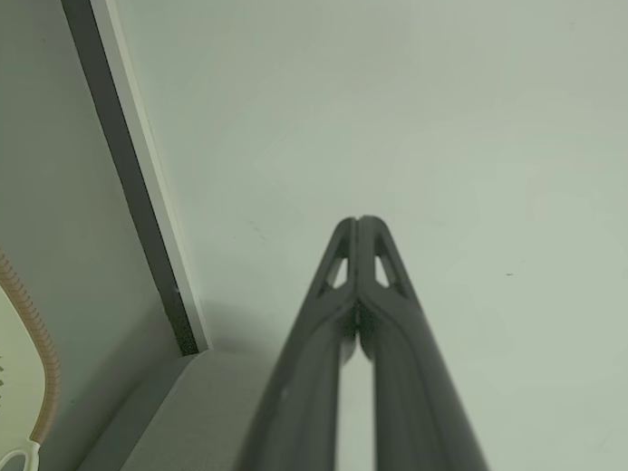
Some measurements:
(1) Find the depth of the spot at (283, 199). Use mm.
Solution: around 595 mm
(2) the spot at (205, 74) or the spot at (198, 223) nearer to camera
Solution: the spot at (205, 74)
(3) Is the spot at (172, 177) farther from the camera than the spot at (453, 109)?
Solution: yep
(4) What depth would a depth sensor at the camera report for the spot at (112, 456), in mm?
Solution: around 566 mm
(5) Please tell me the depth of the spot at (204, 384) as seen from the camera. Use mm.
Solution: around 641 mm
